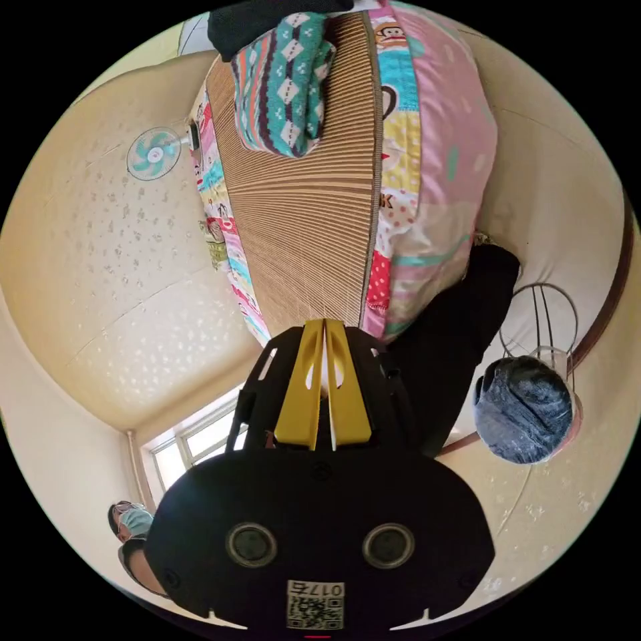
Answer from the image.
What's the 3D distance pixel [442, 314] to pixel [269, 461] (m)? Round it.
0.35 m
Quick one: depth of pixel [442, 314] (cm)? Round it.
30 cm
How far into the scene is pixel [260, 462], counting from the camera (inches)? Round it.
2 in
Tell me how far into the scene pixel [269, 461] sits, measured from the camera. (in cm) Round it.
5 cm
